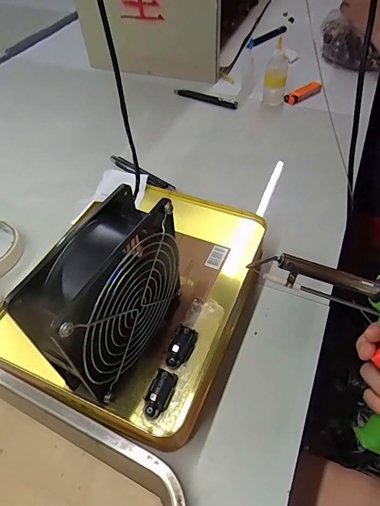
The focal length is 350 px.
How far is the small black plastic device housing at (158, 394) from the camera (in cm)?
27.0
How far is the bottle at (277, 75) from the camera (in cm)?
62.5
